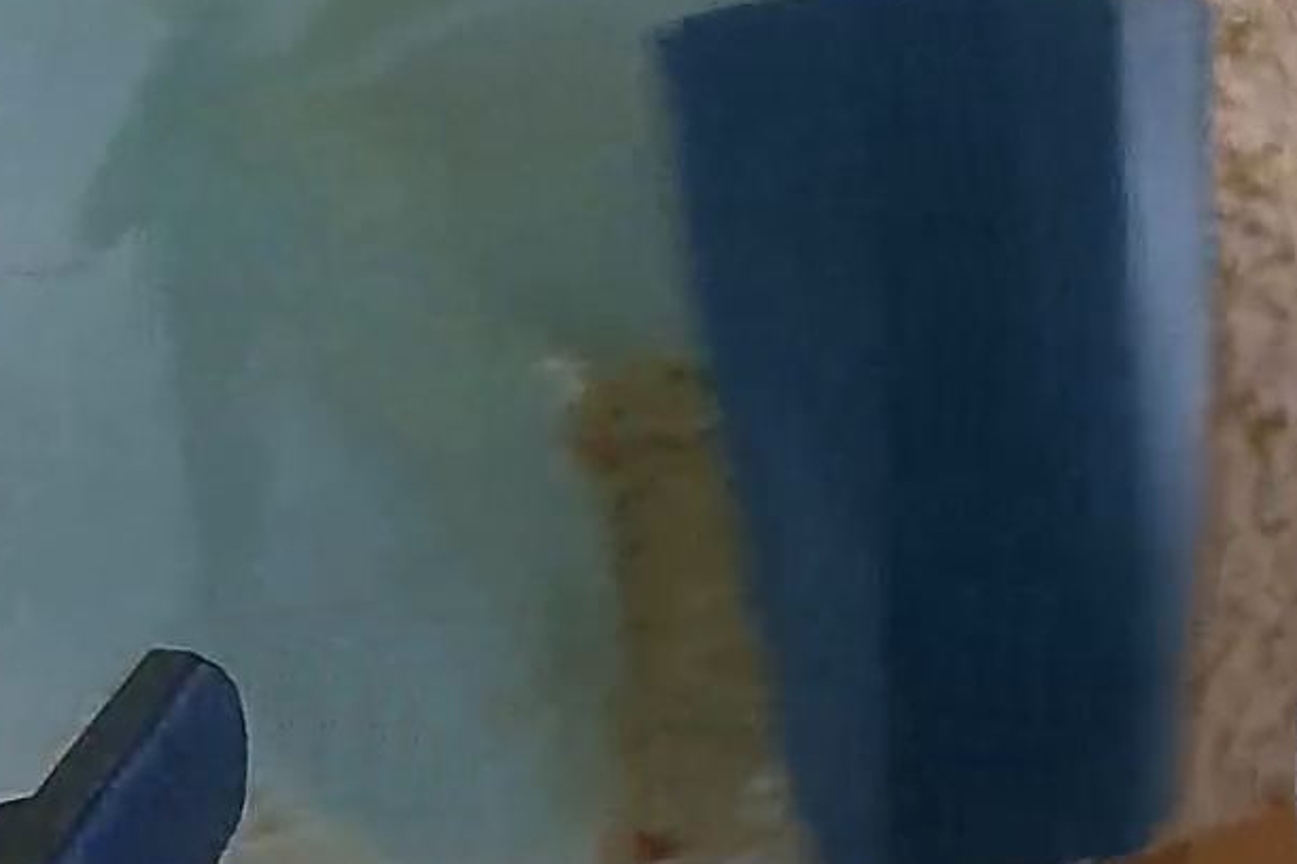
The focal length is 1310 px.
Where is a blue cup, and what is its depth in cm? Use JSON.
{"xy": [943, 194], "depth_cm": 14.6}
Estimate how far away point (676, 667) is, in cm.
20.6
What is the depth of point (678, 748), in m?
0.205
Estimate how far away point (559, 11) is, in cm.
21.1
